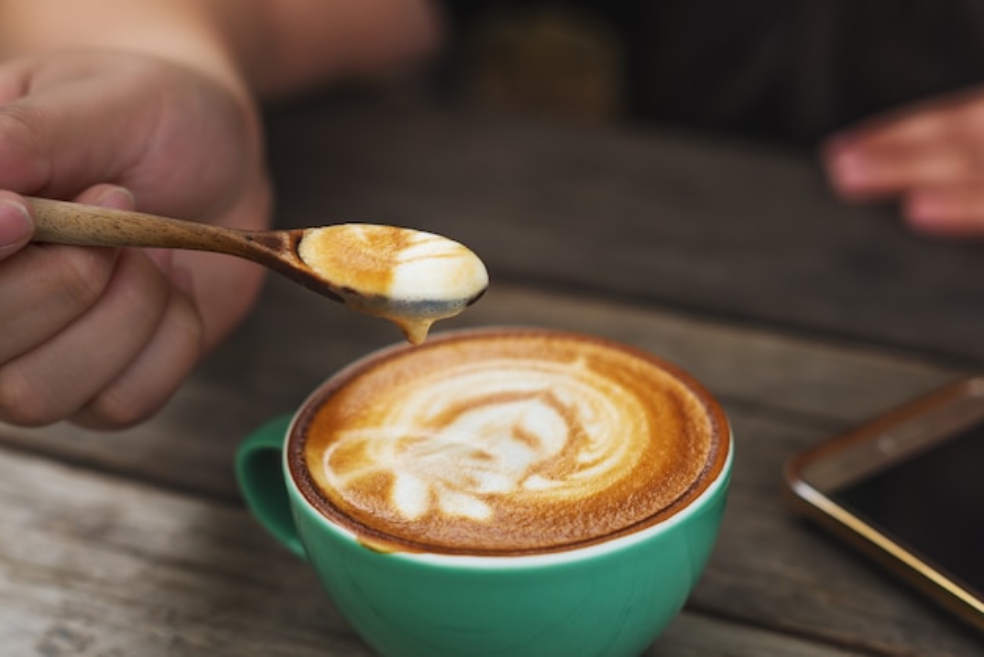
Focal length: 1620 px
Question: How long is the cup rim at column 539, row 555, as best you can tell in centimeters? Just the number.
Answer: 9.3

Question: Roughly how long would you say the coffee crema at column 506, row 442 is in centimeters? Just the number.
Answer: 9.7

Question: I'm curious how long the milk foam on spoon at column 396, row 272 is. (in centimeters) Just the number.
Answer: 4.0

